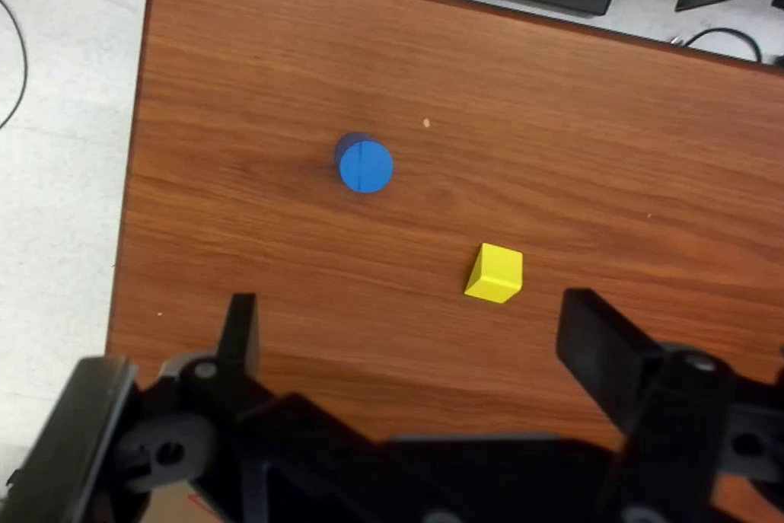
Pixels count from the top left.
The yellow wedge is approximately 0.035 meters in width.
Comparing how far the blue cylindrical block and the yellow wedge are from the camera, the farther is the yellow wedge.
